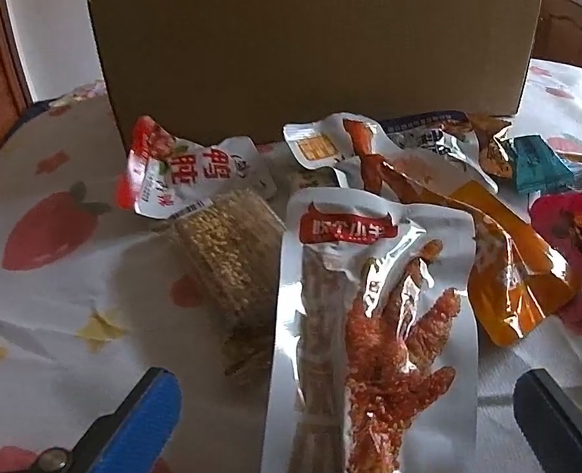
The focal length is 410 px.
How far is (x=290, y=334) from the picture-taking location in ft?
0.389

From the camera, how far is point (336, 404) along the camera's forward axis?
10.5cm

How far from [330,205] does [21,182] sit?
28.3 cm

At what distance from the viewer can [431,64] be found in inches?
10.10

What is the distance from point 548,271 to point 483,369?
4.9 centimetres

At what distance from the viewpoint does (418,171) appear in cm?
19.0

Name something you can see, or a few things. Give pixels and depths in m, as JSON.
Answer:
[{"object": "table", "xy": [42, 280], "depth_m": 0.199}, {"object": "red-and-white pouch", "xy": [187, 177], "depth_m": 0.222}, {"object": "cardboard box", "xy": [313, 43], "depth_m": 0.233}, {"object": "long chicken-foot packet", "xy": [373, 384], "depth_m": 0.107}, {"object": "orange pouch", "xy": [511, 274], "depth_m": 0.136}]

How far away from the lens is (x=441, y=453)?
0.098 metres

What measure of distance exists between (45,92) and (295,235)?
2.272m

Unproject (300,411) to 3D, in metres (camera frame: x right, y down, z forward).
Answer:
(0.002, 0.049, 0.106)

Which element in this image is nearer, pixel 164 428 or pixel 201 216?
pixel 164 428

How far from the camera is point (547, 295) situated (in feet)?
0.460

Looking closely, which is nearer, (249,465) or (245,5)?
(249,465)

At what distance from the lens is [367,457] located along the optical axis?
93mm

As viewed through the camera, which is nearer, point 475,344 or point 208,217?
point 475,344

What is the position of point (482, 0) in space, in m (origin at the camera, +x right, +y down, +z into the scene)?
(0.125, -0.166, 0.223)

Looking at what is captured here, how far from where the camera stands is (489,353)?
0.473 ft

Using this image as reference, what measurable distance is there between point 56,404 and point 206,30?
8.22 inches
